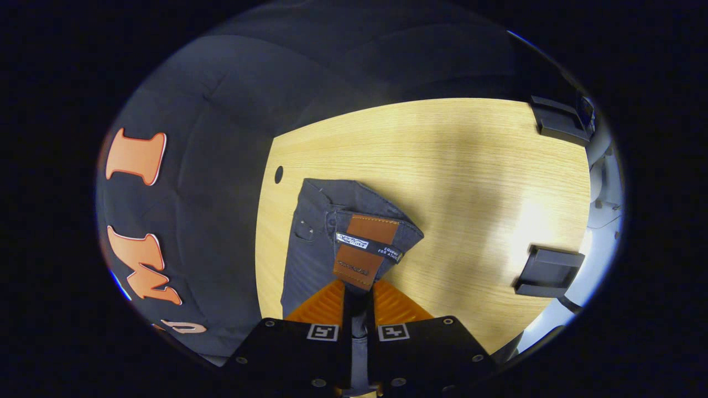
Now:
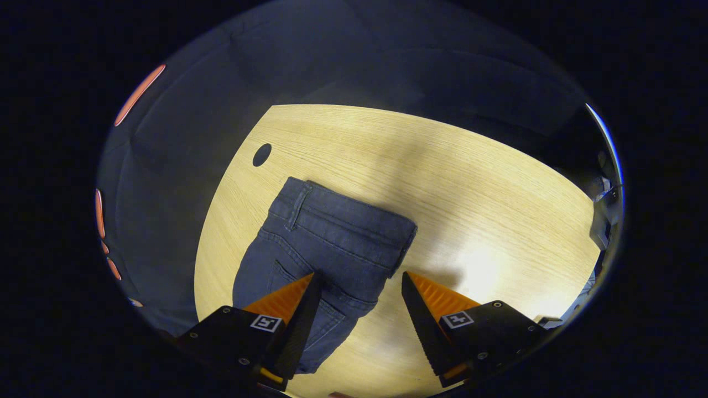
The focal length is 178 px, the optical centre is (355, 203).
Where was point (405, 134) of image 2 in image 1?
[350, 128]
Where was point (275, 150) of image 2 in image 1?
[287, 168]
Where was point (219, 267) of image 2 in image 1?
[272, 264]
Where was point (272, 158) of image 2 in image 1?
[286, 174]
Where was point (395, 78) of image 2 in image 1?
[355, 81]
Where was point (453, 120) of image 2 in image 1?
[426, 94]
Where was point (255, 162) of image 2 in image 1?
[276, 181]
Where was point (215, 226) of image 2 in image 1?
[263, 235]
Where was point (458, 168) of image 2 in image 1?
[382, 135]
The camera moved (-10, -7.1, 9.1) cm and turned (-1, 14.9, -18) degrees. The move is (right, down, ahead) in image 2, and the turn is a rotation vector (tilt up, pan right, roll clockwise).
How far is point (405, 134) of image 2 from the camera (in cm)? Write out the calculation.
Match in image 1: (350, 128)
Lens distortion: too large to triangulate
Depth by eye ≈ 20.9 cm
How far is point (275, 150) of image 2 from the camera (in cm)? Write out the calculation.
Match in image 1: (287, 168)
Lens distortion: too large to triangulate
Depth by eye ≈ 30.9 cm
